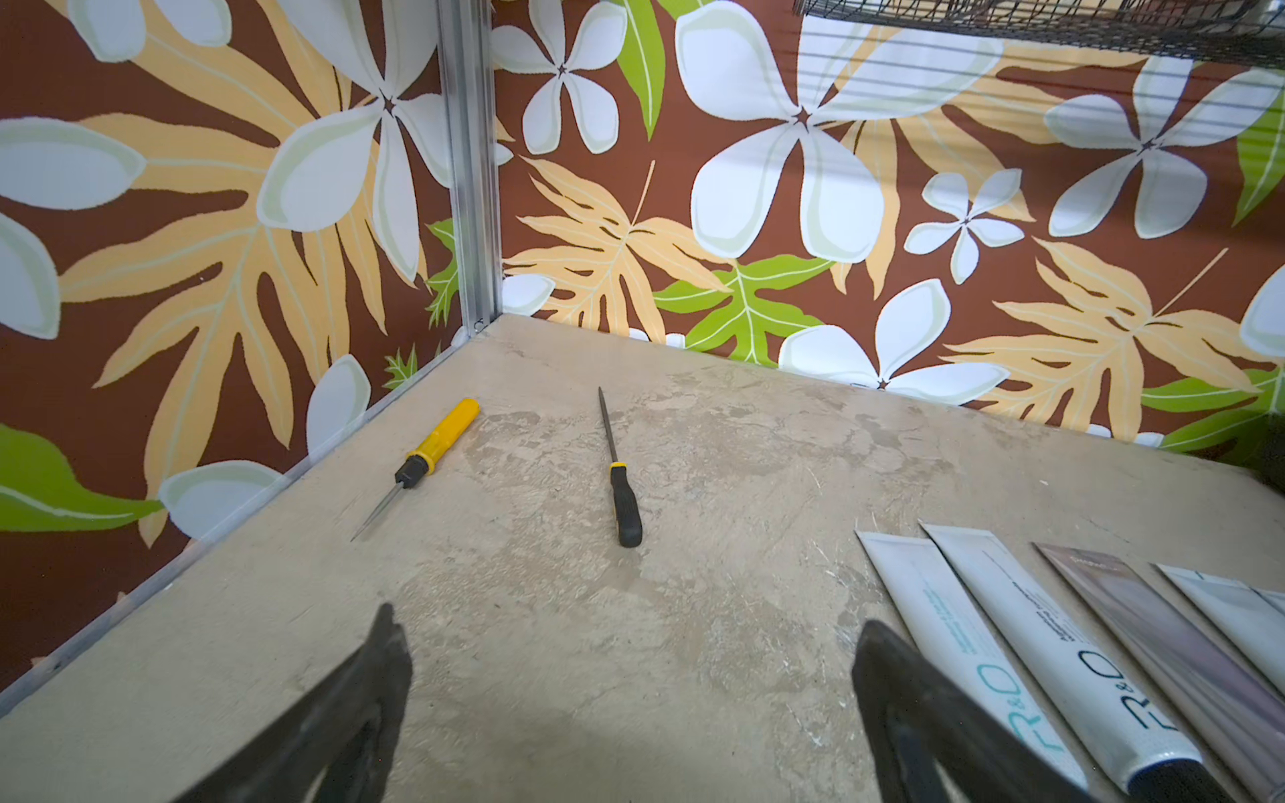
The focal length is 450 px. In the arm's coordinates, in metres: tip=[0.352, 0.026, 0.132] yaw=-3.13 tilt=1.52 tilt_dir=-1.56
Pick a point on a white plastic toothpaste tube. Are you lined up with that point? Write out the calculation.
White plastic toothpaste tube: pixel (1144, 754)
Going straight down, the gripper lands: below the picture
Error right in the picture ≈ 0.218 m
Error up in the picture ≈ 0.033 m
Picture right, in the arm's axes = (cos(yaw), sin(yaw)) = (cos(-3.13), sin(-3.13)) = (-1.000, -0.012)
Picture up, in the arm's axes = (-sin(yaw), cos(yaw)) = (0.012, -1.000)
Move = error right × picture right + error up × picture up = 0.218 × (-1.000, -0.012) + 0.033 × (0.012, -1.000) = (-0.218, -0.036) m
New position = tip + move = (0.352, 0.026) + (-0.218, -0.036) = (0.134, -0.010) m
Distance to move = √((-0.218)² + (-0.036)²) = 0.221 m
Lined up (within 0.02 m)? 0.221 ≥ 0.02, so no
